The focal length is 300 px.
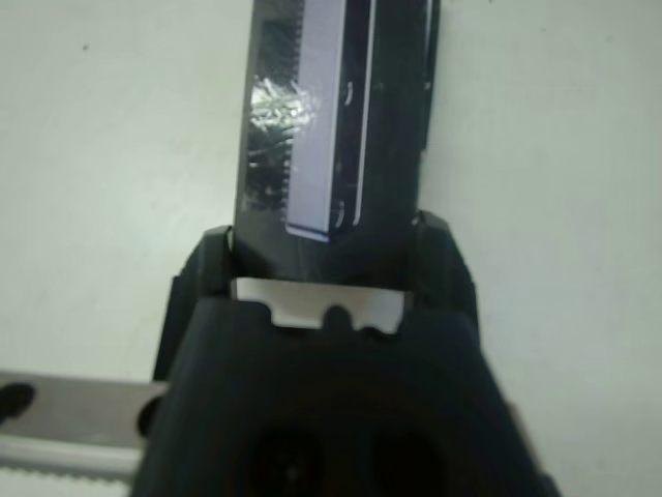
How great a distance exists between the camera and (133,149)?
14.3 centimetres

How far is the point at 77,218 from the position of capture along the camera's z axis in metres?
0.135

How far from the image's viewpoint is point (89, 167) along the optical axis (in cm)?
14.2

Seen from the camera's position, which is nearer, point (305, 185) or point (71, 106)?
point (305, 185)

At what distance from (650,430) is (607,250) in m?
0.070

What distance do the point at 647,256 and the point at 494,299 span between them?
71mm

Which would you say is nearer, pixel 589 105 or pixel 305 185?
pixel 305 185

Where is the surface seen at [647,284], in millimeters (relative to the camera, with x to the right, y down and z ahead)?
(139, 14, 123)

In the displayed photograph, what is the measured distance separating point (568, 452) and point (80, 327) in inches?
7.47

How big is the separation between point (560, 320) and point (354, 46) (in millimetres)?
130

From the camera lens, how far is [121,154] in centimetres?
14.3

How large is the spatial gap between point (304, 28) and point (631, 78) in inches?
6.59

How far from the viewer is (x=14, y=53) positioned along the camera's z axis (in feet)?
0.519

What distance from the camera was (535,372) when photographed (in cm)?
11.4

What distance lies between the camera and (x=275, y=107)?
0.104 meters

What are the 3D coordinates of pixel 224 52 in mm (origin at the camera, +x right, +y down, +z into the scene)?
(-44, -100, 154)

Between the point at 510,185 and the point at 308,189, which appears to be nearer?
the point at 308,189

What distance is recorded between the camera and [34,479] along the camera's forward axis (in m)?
0.106

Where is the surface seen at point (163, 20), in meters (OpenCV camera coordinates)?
(-0.079, -0.121, 0.159)

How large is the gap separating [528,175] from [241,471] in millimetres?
157

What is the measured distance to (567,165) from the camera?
0.136m
